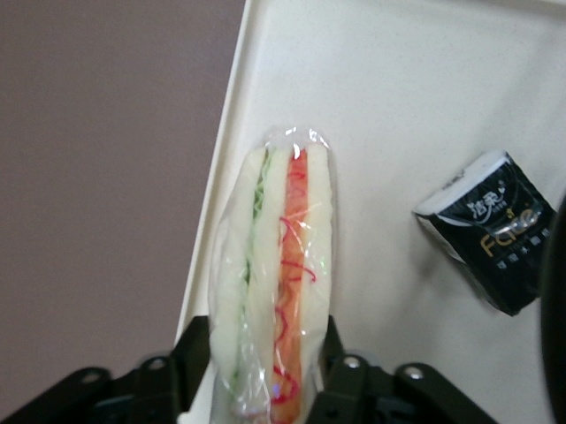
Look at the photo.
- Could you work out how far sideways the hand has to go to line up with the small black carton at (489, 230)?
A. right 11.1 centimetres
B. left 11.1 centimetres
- A
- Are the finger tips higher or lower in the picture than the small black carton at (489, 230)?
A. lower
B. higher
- A
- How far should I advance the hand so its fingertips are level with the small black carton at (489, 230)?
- 2.0 centimetres.
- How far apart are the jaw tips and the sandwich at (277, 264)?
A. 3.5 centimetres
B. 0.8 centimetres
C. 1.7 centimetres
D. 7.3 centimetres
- A
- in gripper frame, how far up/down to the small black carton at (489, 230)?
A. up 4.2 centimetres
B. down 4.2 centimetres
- A
